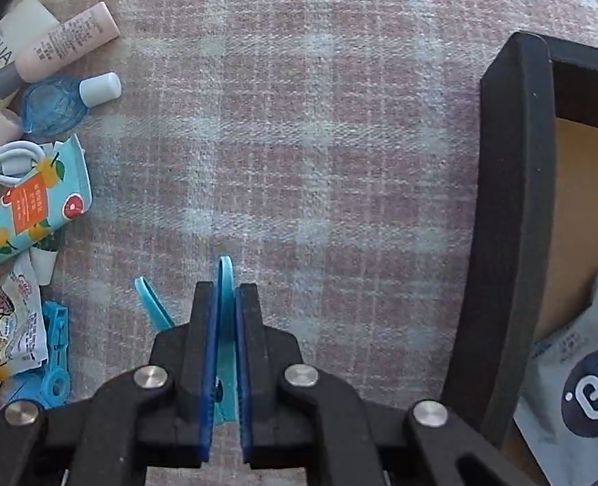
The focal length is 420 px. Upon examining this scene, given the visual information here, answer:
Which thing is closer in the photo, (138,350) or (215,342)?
(215,342)

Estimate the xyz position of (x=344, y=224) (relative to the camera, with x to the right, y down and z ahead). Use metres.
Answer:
(0.018, -0.007, 0.168)

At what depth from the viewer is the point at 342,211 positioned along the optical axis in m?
0.168

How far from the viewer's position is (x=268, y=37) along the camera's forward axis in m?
0.169

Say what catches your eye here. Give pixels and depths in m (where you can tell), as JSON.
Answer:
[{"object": "black-walled storage box", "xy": [516, 208], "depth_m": 0.119}, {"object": "turquoise plastic clothespin", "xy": [225, 276]}]

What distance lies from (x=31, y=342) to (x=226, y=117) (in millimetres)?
133

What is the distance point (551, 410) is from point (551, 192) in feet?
0.311

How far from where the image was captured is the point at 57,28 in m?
0.156

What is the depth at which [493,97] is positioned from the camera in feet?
0.464

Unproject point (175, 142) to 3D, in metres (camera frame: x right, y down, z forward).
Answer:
(-0.053, -0.043, 0.173)

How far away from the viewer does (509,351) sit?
4.54 inches

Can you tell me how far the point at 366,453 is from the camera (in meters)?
0.065

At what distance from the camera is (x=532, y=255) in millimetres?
114

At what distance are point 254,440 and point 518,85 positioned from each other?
0.405ft

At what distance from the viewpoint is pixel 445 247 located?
0.537ft

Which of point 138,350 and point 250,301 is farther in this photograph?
point 138,350

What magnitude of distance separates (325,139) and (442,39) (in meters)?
0.070
